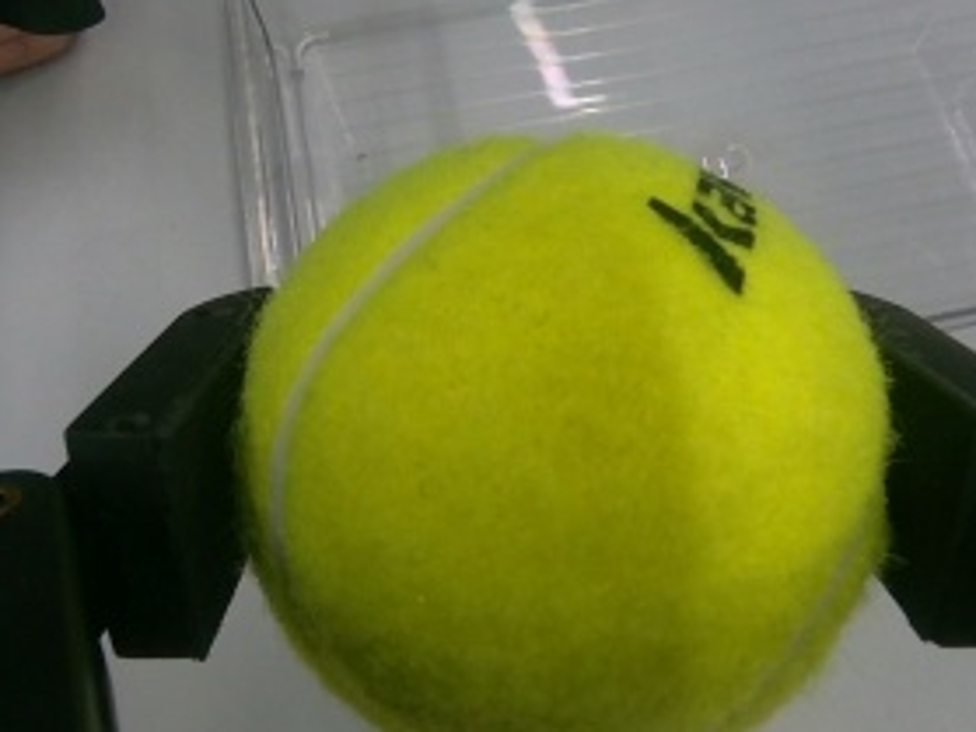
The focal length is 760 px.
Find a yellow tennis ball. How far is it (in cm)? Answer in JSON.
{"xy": [568, 425], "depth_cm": 6.4}
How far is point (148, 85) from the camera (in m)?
0.253
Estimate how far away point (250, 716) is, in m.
0.194
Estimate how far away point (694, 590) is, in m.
0.064
